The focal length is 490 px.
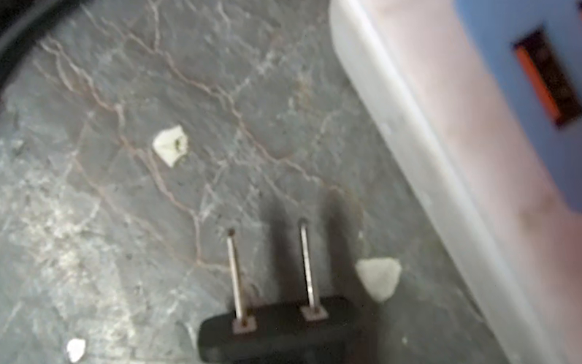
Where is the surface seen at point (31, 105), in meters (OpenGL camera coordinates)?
(-0.053, 0.014, -0.102)

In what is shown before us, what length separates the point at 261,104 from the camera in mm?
99

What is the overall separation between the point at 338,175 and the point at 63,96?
0.190ft

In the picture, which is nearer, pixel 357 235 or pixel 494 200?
pixel 494 200

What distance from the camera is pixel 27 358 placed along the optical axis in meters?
0.101

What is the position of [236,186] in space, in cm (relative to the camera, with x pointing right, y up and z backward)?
(-1.1, -0.1, -9.9)

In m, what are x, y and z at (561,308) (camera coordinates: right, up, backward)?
(0.037, -0.016, -0.066)

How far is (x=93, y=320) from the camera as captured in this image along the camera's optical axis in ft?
0.329

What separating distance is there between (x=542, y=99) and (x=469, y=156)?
0.012 meters

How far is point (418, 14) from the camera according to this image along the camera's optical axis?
0.068 metres

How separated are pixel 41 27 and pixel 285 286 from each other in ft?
0.225

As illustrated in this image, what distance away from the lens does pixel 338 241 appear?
9.7 centimetres

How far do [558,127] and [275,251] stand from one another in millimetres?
54

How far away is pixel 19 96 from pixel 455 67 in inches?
3.37

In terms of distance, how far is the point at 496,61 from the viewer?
0.067 m

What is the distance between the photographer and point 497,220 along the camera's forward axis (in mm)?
66

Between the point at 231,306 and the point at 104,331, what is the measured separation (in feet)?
0.088

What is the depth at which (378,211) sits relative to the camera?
0.318 ft

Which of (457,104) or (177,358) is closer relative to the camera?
(457,104)

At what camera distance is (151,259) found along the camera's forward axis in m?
0.100
